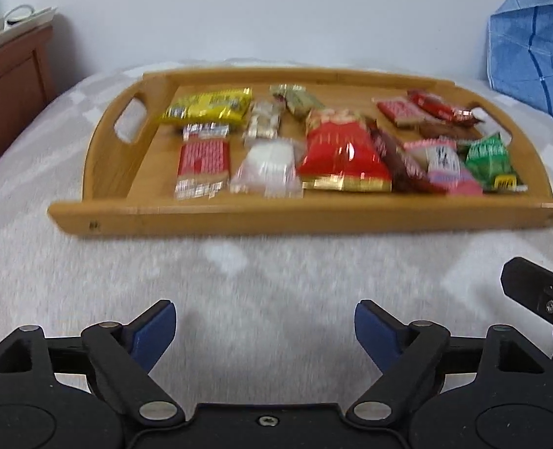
distance camera to the wooden tray at x=308, y=215: 0.21 m
lens-to-green pack at x=489, y=159 distance: 0.24 m
the white pack at x=270, y=166 observed depth: 0.23 m
estimated depth of the large red pack at x=340, y=154: 0.23 m
point x=302, y=37 or point x=111, y=109 in front: Point x=111, y=109
further back: the yellow pack at x=211, y=104 or the blanket at x=270, y=269: The yellow pack
which nearer point x=262, y=272 vs point x=518, y=72: Point x=262, y=272
